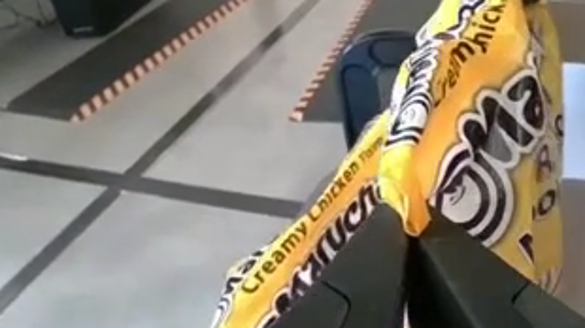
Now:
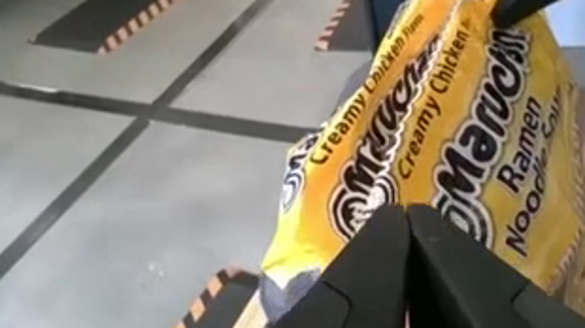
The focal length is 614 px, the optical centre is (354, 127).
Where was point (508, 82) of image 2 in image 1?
moved
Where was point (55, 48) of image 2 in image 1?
[27, 115]
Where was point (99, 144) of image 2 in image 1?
[67, 214]
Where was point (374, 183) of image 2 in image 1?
hidden
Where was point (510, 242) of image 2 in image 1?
out of view
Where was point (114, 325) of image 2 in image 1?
out of view
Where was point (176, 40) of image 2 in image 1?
[151, 109]
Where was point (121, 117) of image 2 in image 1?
[92, 187]
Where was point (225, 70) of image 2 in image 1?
[199, 140]
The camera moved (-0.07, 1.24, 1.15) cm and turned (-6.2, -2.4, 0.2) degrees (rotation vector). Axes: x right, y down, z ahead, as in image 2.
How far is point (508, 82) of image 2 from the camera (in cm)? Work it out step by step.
Match in image 1: it moved, so can't triangulate
Estimated depth ≈ 19.5 cm
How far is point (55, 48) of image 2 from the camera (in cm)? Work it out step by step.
Match in image 1: (27, 115)
Lens distortion: small
Corrected for the turn = (27, 115) rotated by (6.2, 2.4, -0.2) degrees = (57, 50)
Disparity in x = 57 − 55 = 2 px, too small to triangulate
Estimated depth ≈ 247.4 cm
